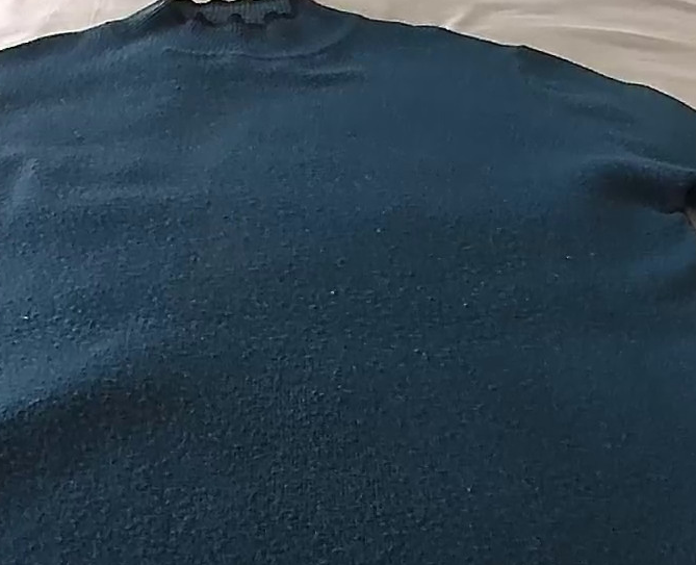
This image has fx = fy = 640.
How far is the point at [503, 550] from me, looking through this camera? -> 19.5 centimeters
Not the pixel distance, the real one: how far is the point at [326, 135] from the point at [640, 292]? -> 18.0 centimeters
delta depth the point at [326, 135] vs the point at [610, 505]? -> 13.7 centimeters
Where along the depth axis is the point at [27, 318], counting from the camera? -> 25.3 centimeters
What's the front-to-back distance from the point at [640, 292] to the point at [183, 85], relative to the camera? -> 10.3 centimeters
how far is the point at [27, 318] from the point at [485, 388] in real life -> 19.1 centimeters
Measure how far the point at [610, 505] and the point at [503, 550] are from each other. -> 4.6 centimeters
